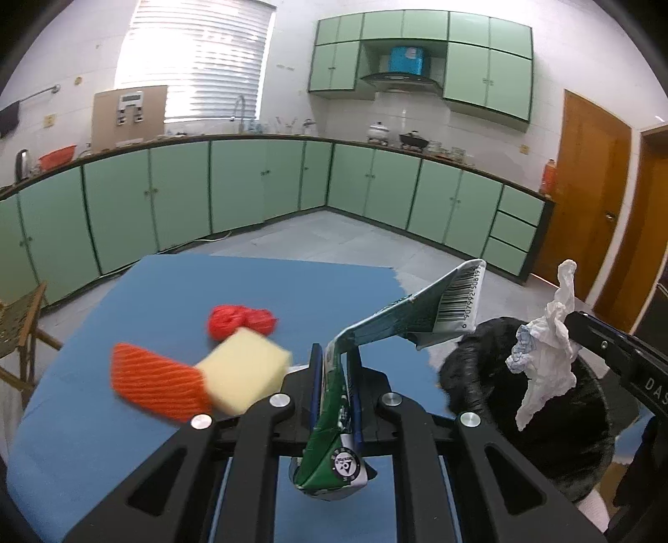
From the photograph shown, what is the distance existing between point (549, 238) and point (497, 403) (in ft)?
7.671

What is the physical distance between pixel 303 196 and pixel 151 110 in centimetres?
156.6

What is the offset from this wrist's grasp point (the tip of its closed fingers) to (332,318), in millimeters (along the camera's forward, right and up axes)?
(243, -2, -14)

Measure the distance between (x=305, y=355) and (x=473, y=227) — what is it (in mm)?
2006

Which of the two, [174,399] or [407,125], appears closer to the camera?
[174,399]

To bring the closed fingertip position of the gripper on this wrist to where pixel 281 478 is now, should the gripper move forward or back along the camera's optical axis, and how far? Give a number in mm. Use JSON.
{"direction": "forward", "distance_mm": 42}

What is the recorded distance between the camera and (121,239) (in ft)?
3.633

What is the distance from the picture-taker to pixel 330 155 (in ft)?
7.666

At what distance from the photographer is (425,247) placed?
2097 millimetres

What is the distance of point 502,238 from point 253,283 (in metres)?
2.000

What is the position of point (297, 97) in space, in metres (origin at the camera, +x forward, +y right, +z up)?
(2.215, -0.399, 2.032)

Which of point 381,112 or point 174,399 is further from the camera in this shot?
point 381,112

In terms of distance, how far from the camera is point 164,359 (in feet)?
0.653

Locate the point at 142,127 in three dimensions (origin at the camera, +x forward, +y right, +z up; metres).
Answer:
(1.033, -1.205, 0.989)

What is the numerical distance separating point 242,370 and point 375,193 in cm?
227.6

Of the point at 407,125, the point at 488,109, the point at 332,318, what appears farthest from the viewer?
the point at 407,125

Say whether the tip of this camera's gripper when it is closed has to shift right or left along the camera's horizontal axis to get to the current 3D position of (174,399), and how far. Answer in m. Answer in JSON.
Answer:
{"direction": "left", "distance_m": 0.148}

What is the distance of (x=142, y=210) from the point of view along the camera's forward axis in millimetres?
1160

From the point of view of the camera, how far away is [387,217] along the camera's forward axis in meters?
2.286

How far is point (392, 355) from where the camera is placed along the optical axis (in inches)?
12.62

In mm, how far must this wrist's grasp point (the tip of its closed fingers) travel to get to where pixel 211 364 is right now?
165

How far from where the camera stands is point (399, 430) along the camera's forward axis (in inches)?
2.53

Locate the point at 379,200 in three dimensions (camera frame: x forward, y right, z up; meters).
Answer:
(2.260, 0.414, 0.783)

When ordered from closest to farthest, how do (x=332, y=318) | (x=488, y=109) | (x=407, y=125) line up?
(x=332, y=318)
(x=488, y=109)
(x=407, y=125)

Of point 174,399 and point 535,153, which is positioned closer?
point 174,399

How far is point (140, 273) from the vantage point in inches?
15.94

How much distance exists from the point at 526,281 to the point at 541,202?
752mm
